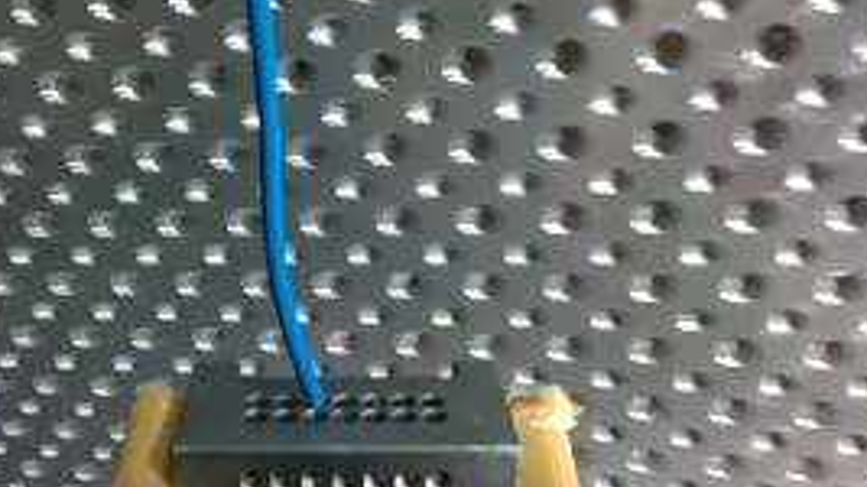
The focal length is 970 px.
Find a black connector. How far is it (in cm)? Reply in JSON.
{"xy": [342, 459], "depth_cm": 11.4}
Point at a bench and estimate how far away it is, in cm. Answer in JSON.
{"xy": [699, 193], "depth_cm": 21.8}
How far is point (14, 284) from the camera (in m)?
0.29
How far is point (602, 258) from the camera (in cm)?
23.5
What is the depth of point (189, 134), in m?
0.24
